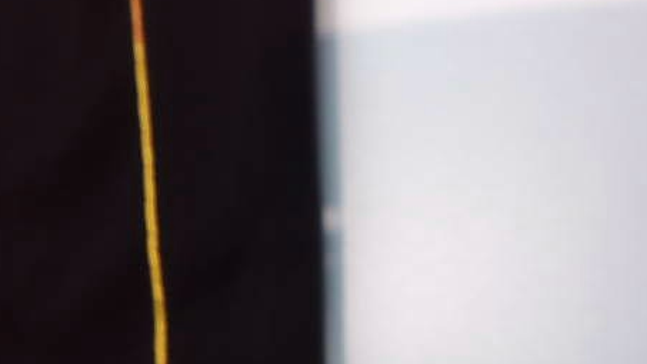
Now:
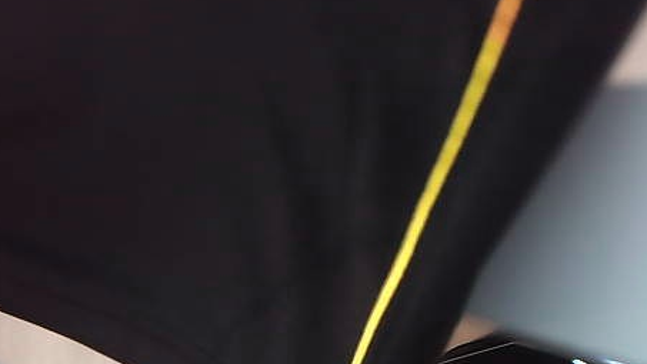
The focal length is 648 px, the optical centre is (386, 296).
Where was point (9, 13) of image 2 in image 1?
out of view
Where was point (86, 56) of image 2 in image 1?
out of view
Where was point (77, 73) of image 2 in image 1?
out of view
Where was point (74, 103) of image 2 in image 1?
out of view
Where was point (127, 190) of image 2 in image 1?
out of view
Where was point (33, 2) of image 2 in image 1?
out of view
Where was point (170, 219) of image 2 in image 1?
out of view
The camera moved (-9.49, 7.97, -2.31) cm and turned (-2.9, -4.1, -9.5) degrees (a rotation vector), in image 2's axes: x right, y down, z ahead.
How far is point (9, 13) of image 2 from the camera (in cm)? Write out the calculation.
Same point in image 1: out of view, so can't triangulate
Estimated depth ~ 31.3 cm
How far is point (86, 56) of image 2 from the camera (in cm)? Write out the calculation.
Same point in image 1: out of view, so can't triangulate
Estimated depth ~ 29.6 cm
